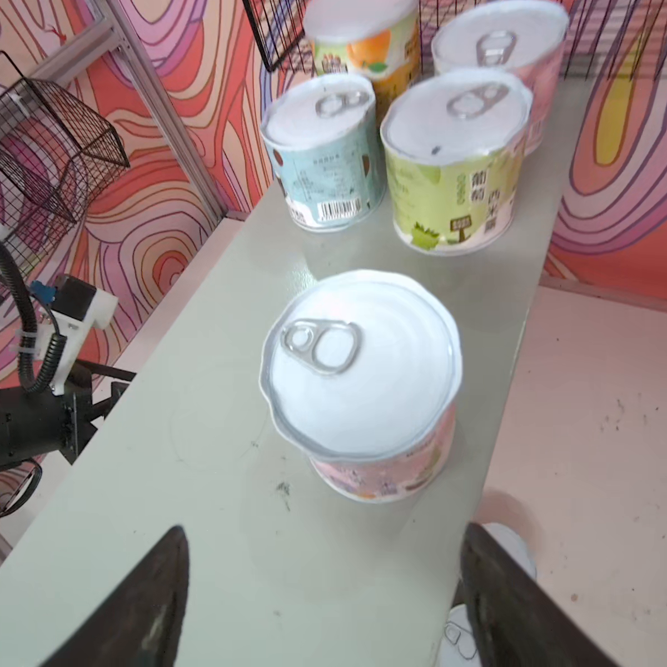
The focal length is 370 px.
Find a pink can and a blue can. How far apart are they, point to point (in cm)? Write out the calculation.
Pink can: at (508, 35), depth ≈ 22.2 cm
Blue can: at (319, 126), depth ≈ 22.8 cm
Gap across the image ≈ 12.2 cm
Depth gap = 22.8 - 22.2 = 0.6 cm
Straight-line distance = sqrt(gap across the image^2 + depth gap^2) = sqrt(12.2^2 + 0.6^2) = 12.2 cm
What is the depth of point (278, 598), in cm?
16.0
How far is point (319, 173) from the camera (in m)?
0.23
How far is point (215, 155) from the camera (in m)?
0.81
